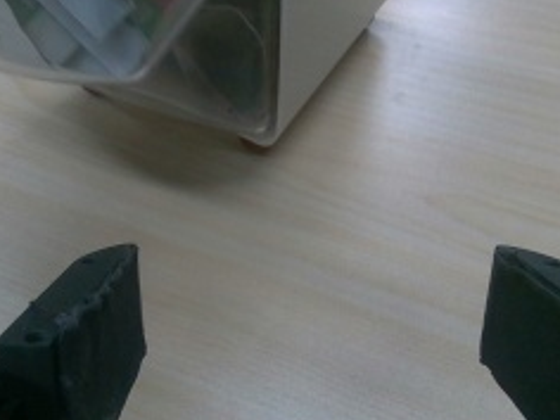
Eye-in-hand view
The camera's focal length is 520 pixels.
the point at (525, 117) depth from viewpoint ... 256 mm.
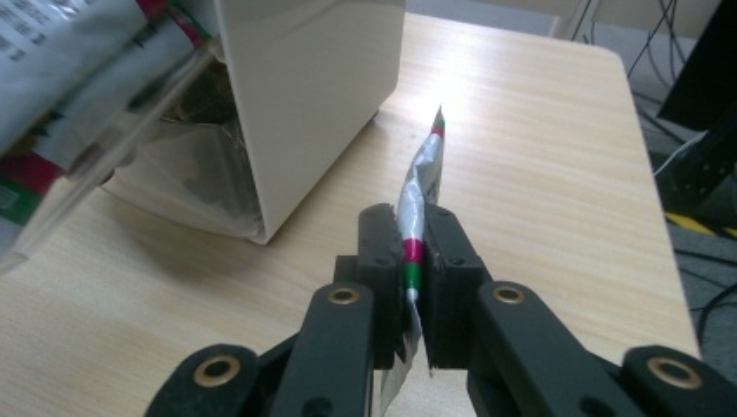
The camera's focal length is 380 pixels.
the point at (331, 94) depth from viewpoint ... 175 mm.
